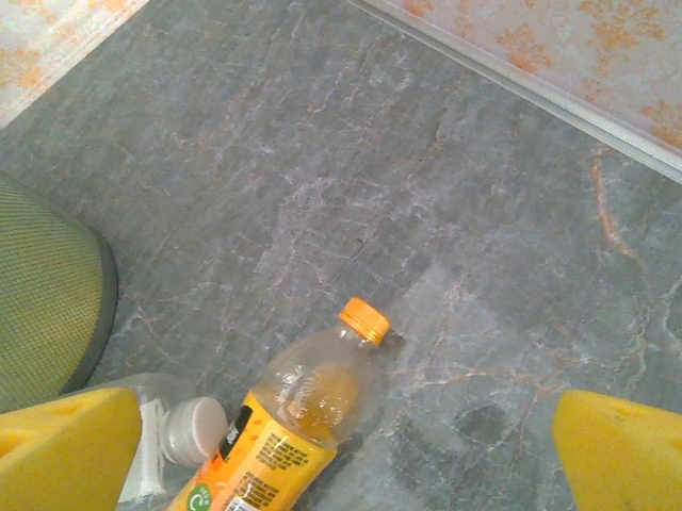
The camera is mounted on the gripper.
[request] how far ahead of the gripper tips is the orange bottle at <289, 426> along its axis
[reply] Approximately 9.1 cm.
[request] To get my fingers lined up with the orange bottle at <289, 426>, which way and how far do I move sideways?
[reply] Looks like 3.0 cm to the left.
